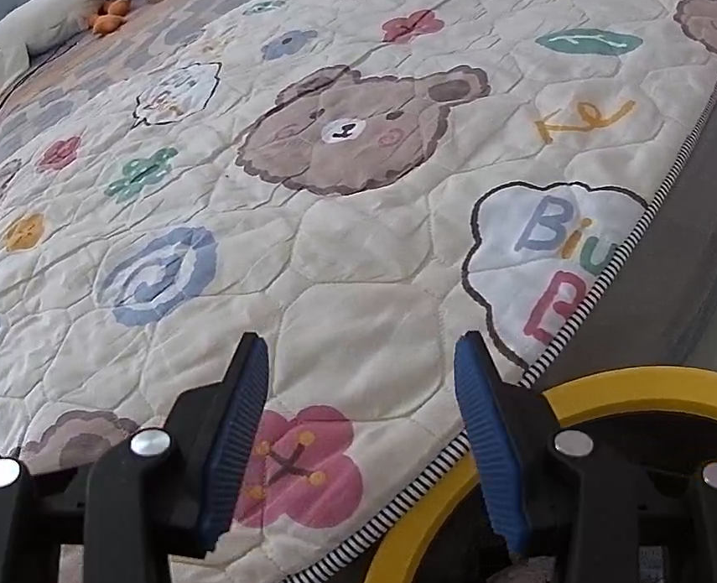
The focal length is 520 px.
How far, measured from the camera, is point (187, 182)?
47.8 centimetres

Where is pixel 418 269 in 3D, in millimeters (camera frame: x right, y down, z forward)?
(37, -14, 324)

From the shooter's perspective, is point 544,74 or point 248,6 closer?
point 544,74

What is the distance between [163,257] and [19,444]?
19.5cm

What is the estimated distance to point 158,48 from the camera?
0.940m

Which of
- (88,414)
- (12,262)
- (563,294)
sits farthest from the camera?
(12,262)

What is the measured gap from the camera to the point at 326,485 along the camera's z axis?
254 mm

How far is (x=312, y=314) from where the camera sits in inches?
12.67

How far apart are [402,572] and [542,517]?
199mm

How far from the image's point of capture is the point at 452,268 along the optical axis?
0.317 m

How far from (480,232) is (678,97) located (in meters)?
0.213

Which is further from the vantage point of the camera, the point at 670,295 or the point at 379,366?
the point at 670,295

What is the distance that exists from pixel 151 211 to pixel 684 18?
578 mm

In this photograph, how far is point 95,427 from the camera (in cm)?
30.3

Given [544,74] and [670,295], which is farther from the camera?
[544,74]

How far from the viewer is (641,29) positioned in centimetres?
40.3

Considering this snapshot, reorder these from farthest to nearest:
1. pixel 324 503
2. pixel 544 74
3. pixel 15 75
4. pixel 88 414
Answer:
pixel 15 75 → pixel 544 74 → pixel 88 414 → pixel 324 503

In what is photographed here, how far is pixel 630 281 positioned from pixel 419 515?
198 mm

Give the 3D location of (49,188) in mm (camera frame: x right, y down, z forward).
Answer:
(-410, -122, 584)

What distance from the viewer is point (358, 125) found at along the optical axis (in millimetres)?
442

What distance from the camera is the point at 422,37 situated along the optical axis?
1.736 feet

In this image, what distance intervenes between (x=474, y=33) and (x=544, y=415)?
1.682ft

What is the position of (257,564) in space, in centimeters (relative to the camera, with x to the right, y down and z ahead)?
(-5.2, 14.3, 23.7)
